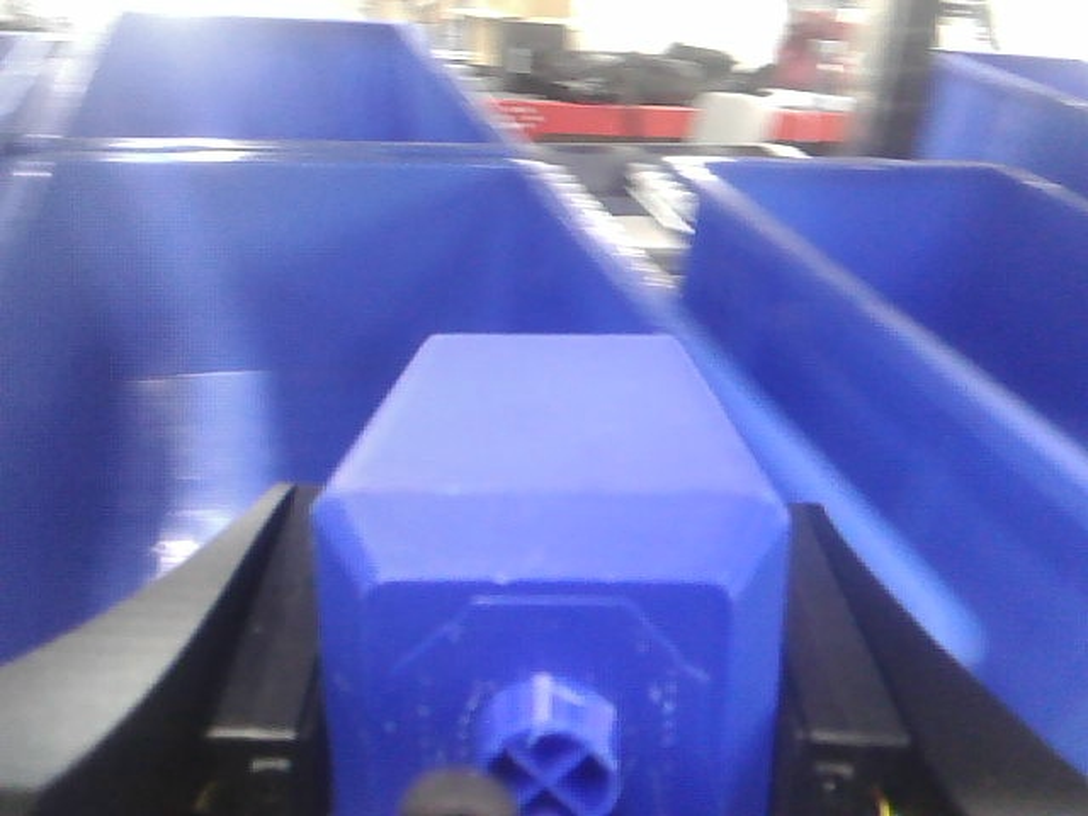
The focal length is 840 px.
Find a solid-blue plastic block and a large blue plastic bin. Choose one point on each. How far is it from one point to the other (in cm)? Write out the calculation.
Solid-blue plastic block: at (553, 512), depth ≈ 7.8 cm
Large blue plastic bin: at (257, 325), depth ≈ 62.1 cm
Difference in the image plane ≈ 20.4 cm
Depth difference = 62.1 - 7.8 = 54.3 cm
Distance = √(difference in the image plane² + depth difference²) = √(20.4² + 54.3²) = 58.0 cm
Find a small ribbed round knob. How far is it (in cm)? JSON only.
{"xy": [548, 770], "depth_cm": 7.2}
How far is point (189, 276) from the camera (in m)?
0.589
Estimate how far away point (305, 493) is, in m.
0.114
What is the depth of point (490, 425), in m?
0.097
